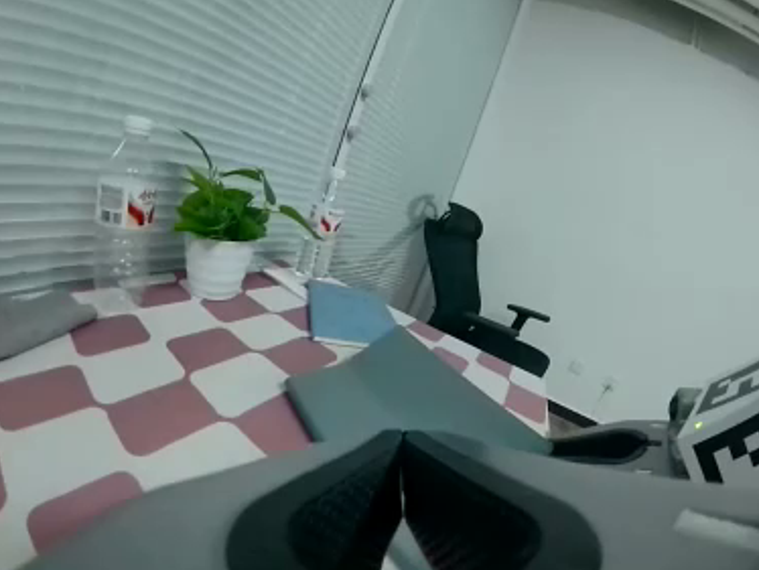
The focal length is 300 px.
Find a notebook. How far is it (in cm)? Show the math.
Position in the image: (346, 315)
Opposite edges: (309, 310), (390, 318)
Size in the image = √((390 - 309)² + (318 - 310)²) = 81 px
Physical size ≈ 14.3 cm
Distance from the camera = focal length · physical size / size in the image = 300 · 14.3 / 81 = 53.0 cm
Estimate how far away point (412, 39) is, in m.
0.751
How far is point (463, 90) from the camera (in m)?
1.236
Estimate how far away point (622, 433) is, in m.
0.197
